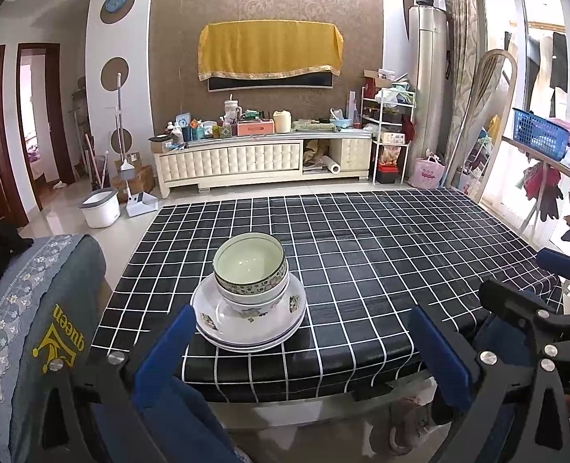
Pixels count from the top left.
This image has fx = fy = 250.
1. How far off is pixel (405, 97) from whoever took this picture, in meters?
Around 1.655 m.
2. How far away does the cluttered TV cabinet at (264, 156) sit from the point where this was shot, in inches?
Around 72.0 in.
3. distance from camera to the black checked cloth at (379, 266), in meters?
Around 0.503 m.
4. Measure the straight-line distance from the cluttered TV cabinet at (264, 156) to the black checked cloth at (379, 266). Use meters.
Around 1.514 m.
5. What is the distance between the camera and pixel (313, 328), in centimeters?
Around 38.0 cm.
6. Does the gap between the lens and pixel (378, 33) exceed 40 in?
Yes.
